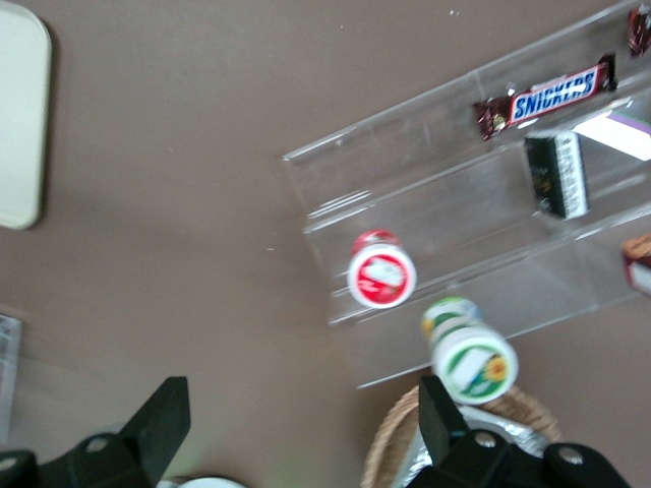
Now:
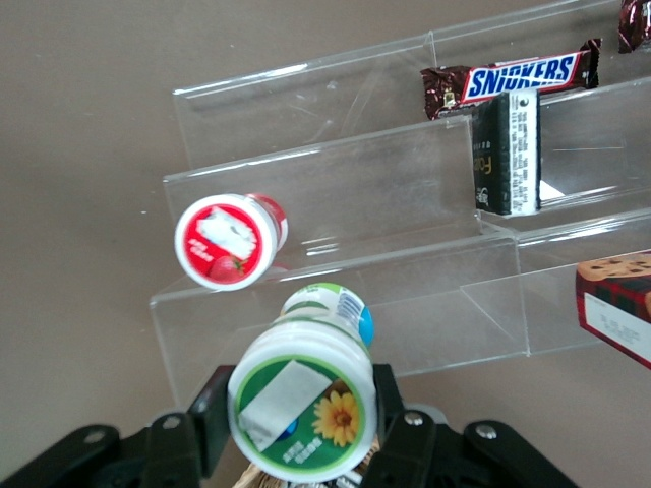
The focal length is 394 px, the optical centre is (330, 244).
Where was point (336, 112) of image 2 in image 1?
[407, 145]
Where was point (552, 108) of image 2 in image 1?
[582, 108]
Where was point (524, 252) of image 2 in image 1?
[581, 242]
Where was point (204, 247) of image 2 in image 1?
[371, 284]
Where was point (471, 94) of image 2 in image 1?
[516, 116]
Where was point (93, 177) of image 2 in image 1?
[230, 232]
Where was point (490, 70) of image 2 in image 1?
[529, 96]
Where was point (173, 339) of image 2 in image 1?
[350, 343]
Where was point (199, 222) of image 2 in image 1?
[365, 268]
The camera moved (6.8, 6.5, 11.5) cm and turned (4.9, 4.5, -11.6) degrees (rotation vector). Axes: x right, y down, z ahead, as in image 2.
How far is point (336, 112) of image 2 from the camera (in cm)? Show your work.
In image 1: (407, 145)
Lens distortion: small
Corrected for the turn = (407, 145) rotated by (-4.9, -4.5, 11.6) degrees = (389, 195)
Disparity in y = 195 − 112 = 83 px
Pixels from centre = 195 − 244 = -49 px
Depth = (focal length × move down − pixels from centre × move ahead) ÷ disparity = (394 × 6.5 − (-49) × 11.5) ÷ 83 = (2561 − (-563.5)) ÷ 83 = 3124.5 ÷ 83 = 37.6 cm
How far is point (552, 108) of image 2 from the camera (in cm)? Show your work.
In image 1: (582, 108)
Lens distortion: small
Corrected for the turn = (582, 108) rotated by (-4.9, -4.5, 11.6) degrees = (553, 196)
Disparity in y = 196 − 108 = 88 px
Pixels from centre = 196 − 244 = -48 px
Depth = (focal length × move down − pixels from centre × move ahead) ÷ disparity = (394 × 6.5 − (-48) × 11.5) ÷ 88 = (2561 − (-552)) ÷ 88 = 3113 ÷ 88 = 35.4 cm
